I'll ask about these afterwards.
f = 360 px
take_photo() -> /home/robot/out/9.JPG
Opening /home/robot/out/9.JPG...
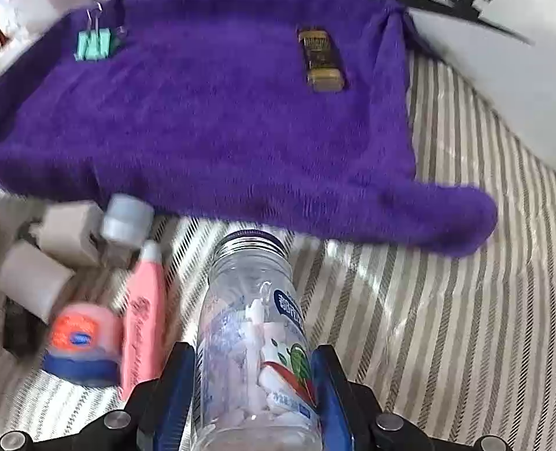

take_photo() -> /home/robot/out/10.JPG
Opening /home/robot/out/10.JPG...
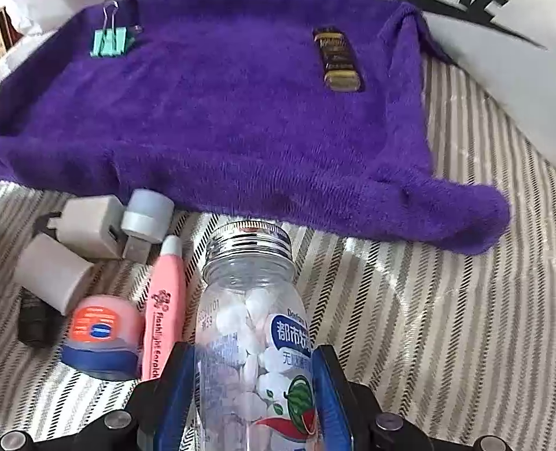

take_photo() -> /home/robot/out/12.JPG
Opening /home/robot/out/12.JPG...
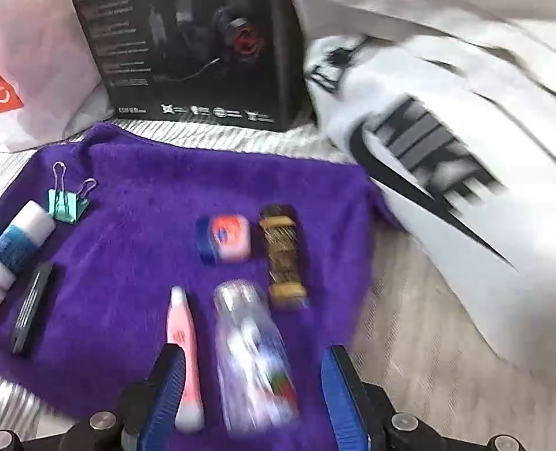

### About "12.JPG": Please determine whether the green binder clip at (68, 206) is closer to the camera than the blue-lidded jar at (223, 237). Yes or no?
no

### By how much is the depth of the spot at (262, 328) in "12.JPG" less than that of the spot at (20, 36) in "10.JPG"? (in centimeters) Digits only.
39.7

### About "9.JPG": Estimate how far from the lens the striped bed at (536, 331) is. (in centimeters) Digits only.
13.5

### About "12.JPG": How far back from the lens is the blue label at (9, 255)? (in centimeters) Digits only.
22.9

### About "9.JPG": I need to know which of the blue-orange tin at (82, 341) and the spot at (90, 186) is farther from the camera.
spot at (90, 186)

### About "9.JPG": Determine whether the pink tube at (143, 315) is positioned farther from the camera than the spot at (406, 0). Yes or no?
no

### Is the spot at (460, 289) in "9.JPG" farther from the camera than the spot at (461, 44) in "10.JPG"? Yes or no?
no

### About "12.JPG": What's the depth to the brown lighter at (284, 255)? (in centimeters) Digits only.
23.3

